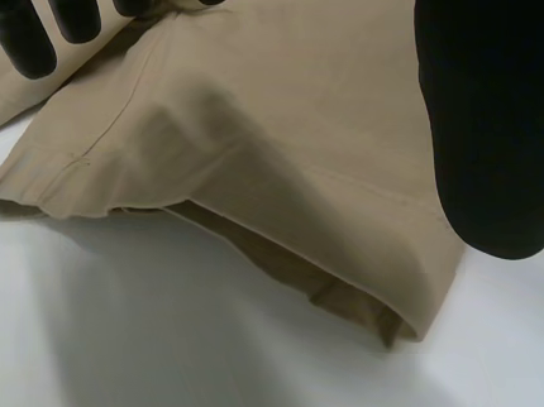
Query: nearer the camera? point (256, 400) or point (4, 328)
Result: Should be point (256, 400).
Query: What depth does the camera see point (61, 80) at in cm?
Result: 32.3 centimeters.
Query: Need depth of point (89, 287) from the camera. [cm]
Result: Close to 21.9 centimeters.
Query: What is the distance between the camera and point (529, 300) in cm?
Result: The camera is 20.3 centimeters from point (529, 300).
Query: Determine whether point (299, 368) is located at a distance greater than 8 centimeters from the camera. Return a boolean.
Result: true
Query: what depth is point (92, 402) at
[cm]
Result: 18.4 centimeters.
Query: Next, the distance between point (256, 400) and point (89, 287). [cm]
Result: About 9.1 centimeters.
